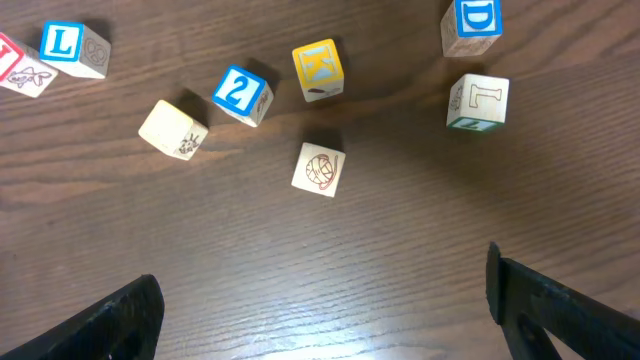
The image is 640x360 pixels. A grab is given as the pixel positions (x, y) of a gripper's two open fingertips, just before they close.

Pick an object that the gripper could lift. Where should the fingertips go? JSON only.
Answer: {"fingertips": [[285, 87], [351, 68]]}

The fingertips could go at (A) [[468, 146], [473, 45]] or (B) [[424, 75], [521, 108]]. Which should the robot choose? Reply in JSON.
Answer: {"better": "B", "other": "blocked"}

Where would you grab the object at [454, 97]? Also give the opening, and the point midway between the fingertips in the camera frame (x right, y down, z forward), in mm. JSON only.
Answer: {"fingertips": [[425, 95], [513, 120]], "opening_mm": 67, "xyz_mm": [114, -53, 242]}

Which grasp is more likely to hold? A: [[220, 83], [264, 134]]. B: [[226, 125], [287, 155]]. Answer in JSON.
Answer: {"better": "A", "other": "finger_hits_object"}

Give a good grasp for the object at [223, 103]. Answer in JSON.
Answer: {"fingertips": [[212, 83], [282, 126]]}

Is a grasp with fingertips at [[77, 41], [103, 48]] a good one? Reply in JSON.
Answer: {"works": false, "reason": "too_narrow"}

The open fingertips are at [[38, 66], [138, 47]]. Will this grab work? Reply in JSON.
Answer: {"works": false, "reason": "blocked"}

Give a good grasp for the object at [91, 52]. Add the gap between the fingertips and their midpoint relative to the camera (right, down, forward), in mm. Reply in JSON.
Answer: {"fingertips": [[83, 12], [93, 104]], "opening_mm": 78, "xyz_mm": [-183, -97, 257]}

